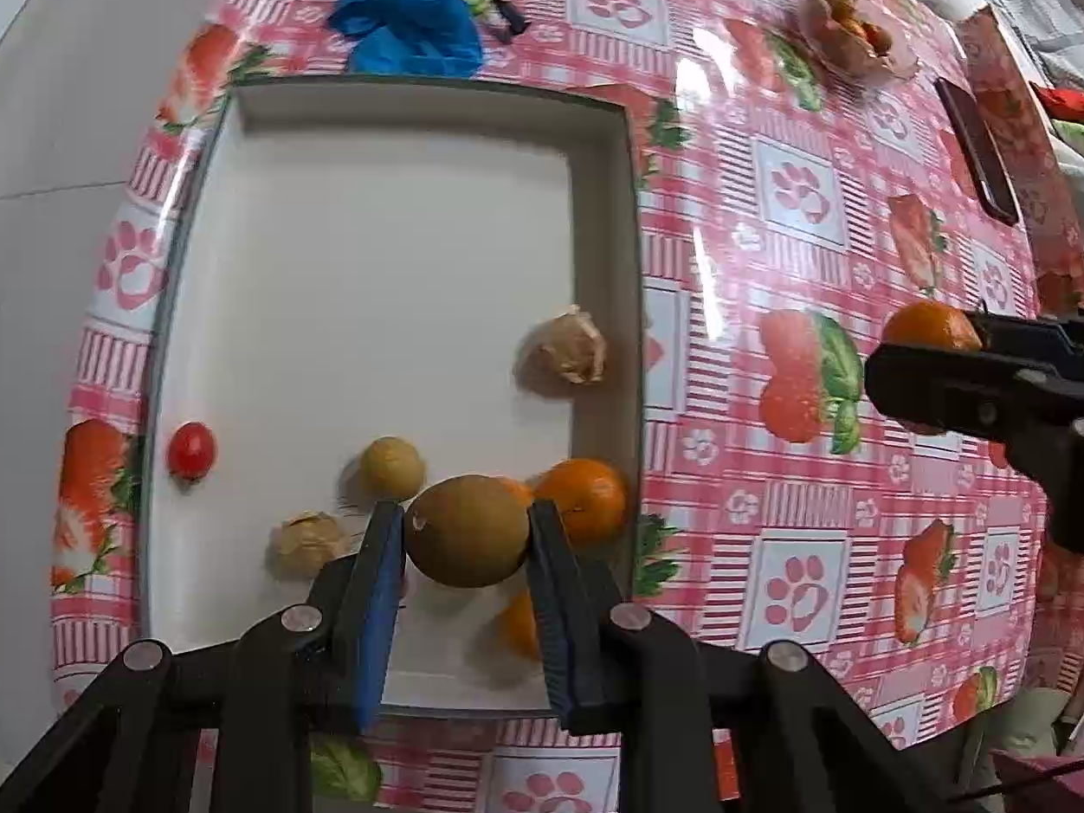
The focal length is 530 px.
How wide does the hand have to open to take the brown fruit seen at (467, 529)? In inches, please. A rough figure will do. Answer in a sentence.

The brown fruit seen at (467, 529) is approximately 1 in in width.

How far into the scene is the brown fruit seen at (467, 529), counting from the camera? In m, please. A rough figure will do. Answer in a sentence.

Relative to the camera, the brown fruit seen at (467, 529) sits at a depth of 0.11 m.

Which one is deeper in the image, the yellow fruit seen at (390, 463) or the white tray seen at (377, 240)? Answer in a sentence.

Between the white tray seen at (377, 240) and the yellow fruit seen at (390, 463), the one lying at greater depth is the white tray.

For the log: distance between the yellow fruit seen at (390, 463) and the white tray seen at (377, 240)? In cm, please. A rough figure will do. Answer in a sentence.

In the real scene, the yellow fruit seen at (390, 463) and the white tray seen at (377, 240) are separated by 11 cm, point to point.

